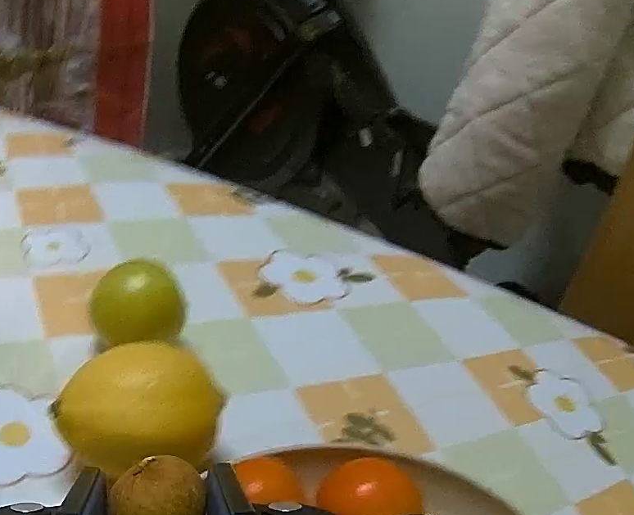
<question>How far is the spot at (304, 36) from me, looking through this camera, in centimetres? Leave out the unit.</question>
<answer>110.4</answer>
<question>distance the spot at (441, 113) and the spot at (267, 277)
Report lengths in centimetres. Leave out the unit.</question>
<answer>105.0</answer>
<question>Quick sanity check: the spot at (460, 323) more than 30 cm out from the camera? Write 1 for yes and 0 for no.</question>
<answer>1</answer>
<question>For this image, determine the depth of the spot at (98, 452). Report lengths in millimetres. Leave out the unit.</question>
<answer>198</answer>
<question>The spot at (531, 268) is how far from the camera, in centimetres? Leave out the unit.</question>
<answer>120.2</answer>
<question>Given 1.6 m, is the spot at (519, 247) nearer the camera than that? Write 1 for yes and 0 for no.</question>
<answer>1</answer>
